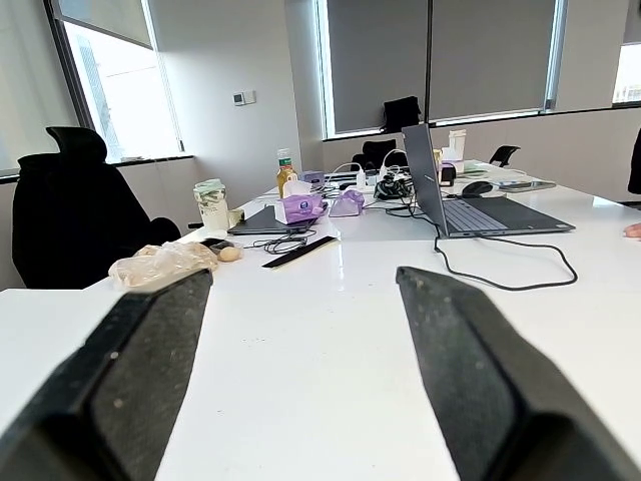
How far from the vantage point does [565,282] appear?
437 millimetres

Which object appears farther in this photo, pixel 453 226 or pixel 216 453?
pixel 453 226

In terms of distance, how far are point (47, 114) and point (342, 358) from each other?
194.8 centimetres

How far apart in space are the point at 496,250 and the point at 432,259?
12.0cm

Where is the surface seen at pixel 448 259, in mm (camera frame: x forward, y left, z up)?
(556, -249, -2)

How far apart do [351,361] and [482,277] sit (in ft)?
0.914

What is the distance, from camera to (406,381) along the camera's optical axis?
29.8cm

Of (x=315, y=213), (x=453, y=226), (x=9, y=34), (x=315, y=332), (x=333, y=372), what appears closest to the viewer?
(x=333, y=372)

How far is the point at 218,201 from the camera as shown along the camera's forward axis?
0.838 meters

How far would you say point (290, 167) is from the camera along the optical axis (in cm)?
96.1

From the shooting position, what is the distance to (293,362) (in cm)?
34.0

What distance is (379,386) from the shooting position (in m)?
0.295

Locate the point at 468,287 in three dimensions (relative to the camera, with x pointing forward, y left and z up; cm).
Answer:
(7.7, -3.9, -0.7)

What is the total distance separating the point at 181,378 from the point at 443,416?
6.7 cm

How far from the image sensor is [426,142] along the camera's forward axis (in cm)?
62.7

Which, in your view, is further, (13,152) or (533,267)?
(13,152)

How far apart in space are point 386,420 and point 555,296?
314mm

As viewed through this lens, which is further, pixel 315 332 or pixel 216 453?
pixel 315 332

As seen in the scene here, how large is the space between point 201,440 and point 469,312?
0.272 m

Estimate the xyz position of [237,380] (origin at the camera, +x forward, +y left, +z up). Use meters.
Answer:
(0.324, 0.079, -0.130)

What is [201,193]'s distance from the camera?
822 mm

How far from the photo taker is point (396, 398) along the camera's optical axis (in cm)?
28.0

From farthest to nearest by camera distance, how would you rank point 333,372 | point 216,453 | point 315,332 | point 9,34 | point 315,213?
point 9,34 > point 315,213 > point 315,332 > point 333,372 > point 216,453
